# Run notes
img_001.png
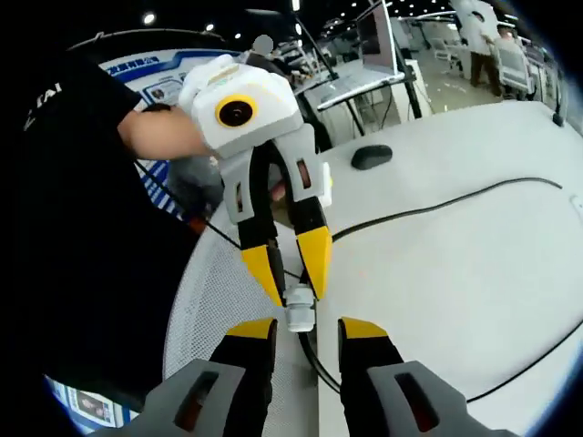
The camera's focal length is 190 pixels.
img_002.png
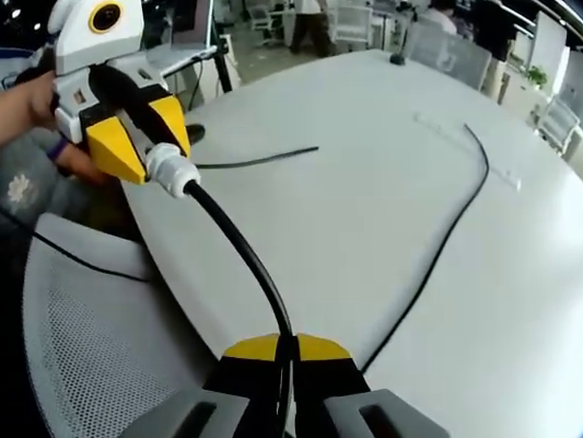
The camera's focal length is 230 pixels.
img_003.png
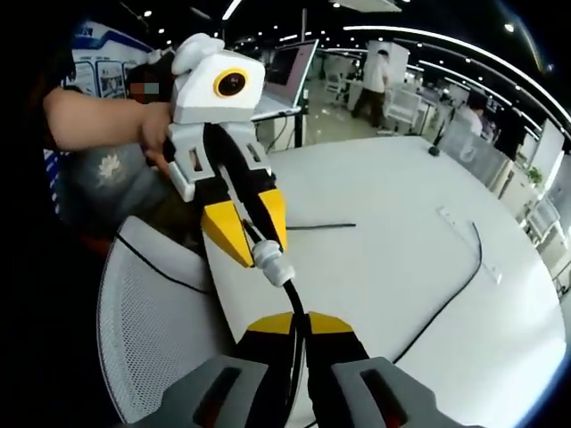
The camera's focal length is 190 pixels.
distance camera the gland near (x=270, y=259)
~11.7 cm.
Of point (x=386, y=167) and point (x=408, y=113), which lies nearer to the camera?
Point (x=386, y=167).
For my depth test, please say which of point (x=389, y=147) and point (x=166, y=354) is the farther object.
Point (x=389, y=147).
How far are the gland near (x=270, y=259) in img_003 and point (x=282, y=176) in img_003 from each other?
~41.8 cm.
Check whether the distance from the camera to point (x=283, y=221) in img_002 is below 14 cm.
No.
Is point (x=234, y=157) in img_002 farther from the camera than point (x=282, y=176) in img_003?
No.
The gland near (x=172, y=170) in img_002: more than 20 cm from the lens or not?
No.
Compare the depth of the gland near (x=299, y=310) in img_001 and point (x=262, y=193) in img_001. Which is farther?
Point (x=262, y=193) in img_001.
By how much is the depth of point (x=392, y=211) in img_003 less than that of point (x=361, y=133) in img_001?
93.7 cm.
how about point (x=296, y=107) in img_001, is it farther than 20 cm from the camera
No.
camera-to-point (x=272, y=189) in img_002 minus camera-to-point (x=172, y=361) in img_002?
~14.5 cm.
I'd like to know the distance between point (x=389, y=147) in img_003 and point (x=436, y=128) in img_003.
~437.6 cm.
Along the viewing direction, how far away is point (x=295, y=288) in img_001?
~12.7 cm.
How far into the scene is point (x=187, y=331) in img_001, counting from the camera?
~18.6 cm.
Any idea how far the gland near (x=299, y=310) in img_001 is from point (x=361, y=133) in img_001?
~155.9 cm.
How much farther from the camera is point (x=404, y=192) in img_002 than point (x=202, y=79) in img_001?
22.8 cm.
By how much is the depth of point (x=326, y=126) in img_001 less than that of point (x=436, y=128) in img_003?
151.5 cm.
